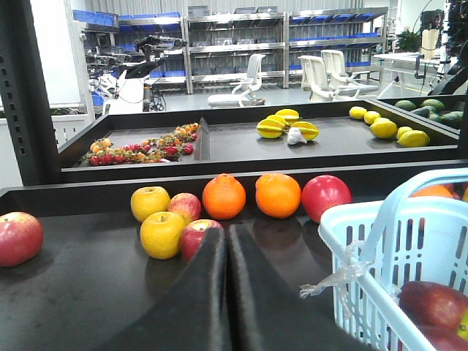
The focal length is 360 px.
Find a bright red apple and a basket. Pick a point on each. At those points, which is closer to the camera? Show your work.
Bright red apple: at (22, 235), depth ≈ 60.4 cm
Basket: at (423, 228), depth ≈ 48.2 cm
Compare the depths: 48.2 < 60.4
Answer: basket
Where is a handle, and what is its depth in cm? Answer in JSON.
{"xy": [387, 216], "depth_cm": 30.6}
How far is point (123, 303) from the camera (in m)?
0.52
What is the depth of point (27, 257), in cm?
62.0
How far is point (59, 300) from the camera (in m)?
0.54
